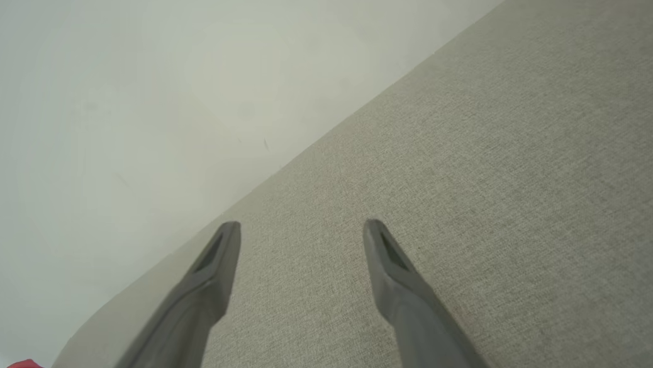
Of the spot at (x=251, y=205) and the spot at (x=127, y=222), the one in front from the camera's view is the spot at (x=251, y=205).
The camera sees the spot at (x=260, y=54) at a depth of 54.3 cm.
Along the camera's viewing axis, the spot at (x=251, y=352) is 21.1 cm out.
The spot at (x=127, y=222) lies at a distance from the spot at (x=260, y=54) of about 46.3 cm.
